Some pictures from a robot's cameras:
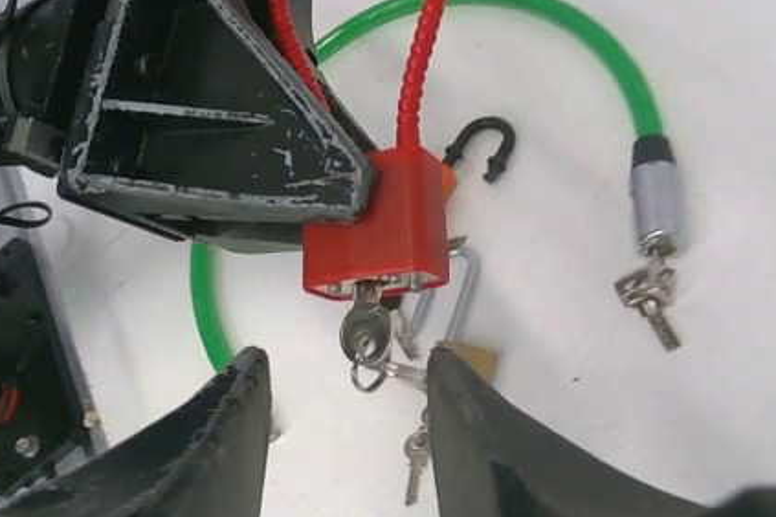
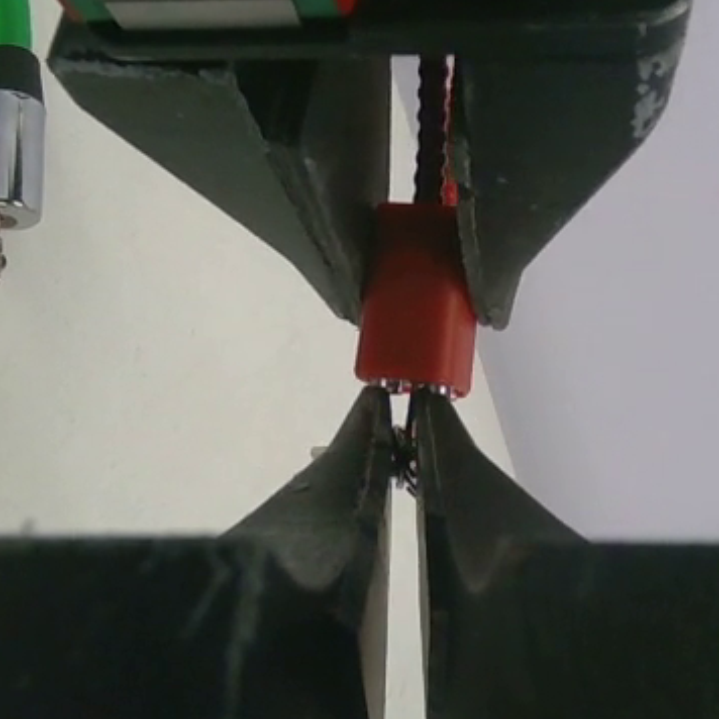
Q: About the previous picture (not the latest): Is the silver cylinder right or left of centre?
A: Right
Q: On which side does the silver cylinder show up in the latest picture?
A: Left
